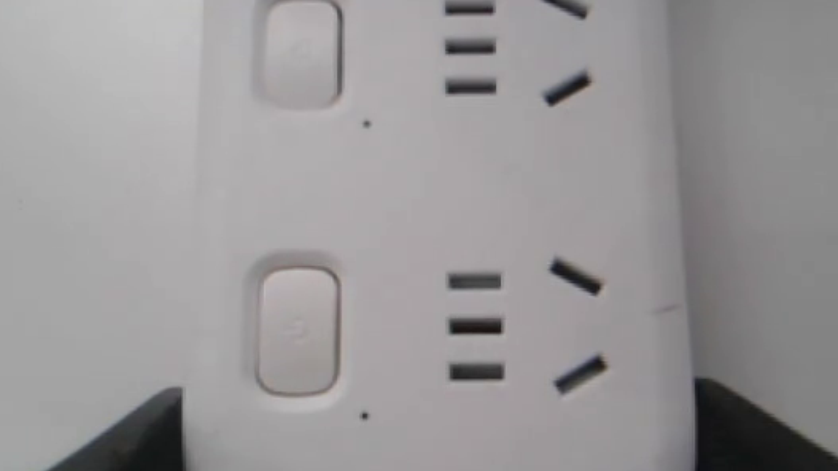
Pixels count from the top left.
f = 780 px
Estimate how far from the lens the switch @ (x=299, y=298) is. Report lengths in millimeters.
110
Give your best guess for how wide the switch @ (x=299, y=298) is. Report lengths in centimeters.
1.1
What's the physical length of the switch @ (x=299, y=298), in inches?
0.7
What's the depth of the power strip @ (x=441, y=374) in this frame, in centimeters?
10.7
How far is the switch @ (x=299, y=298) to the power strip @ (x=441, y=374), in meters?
0.023
